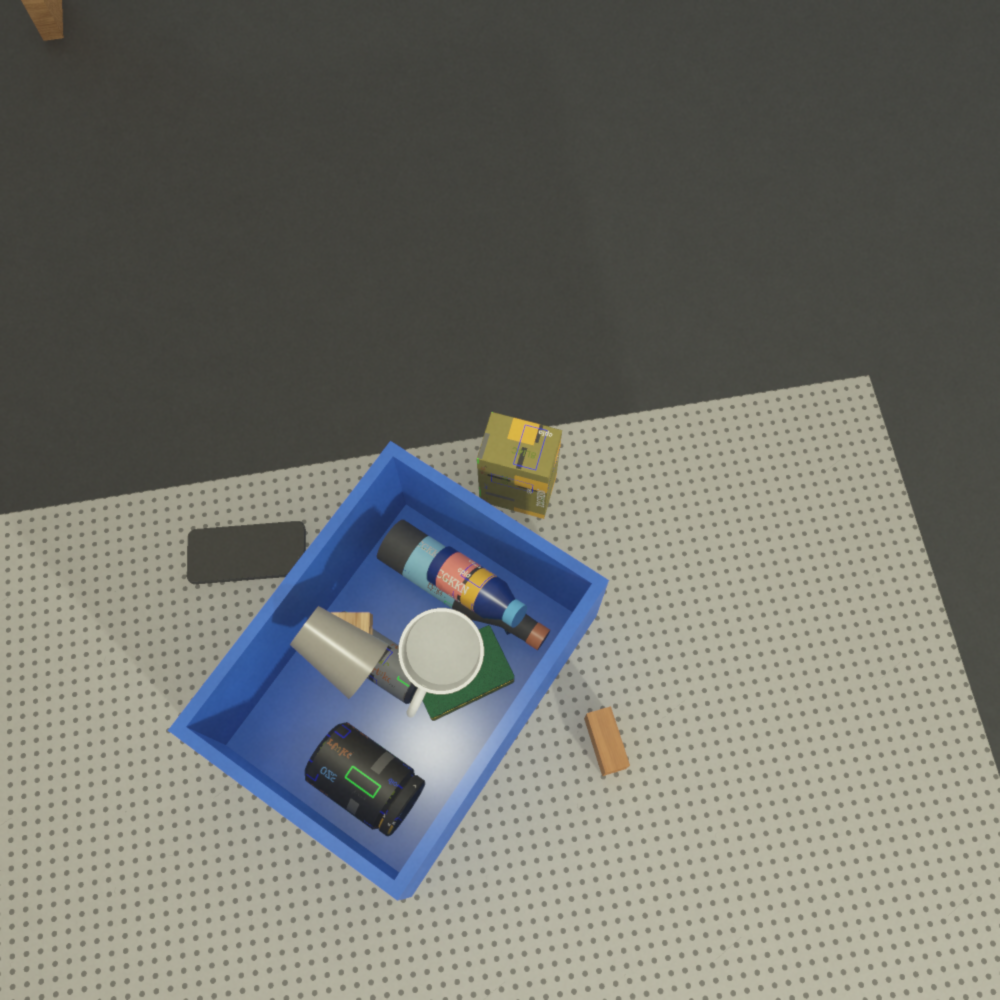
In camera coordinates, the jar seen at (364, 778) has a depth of 1.16 m.
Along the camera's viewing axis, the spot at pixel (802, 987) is 1.16 m out.
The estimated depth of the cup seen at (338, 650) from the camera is 1.11 m.
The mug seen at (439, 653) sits 1.20 m from the camera.
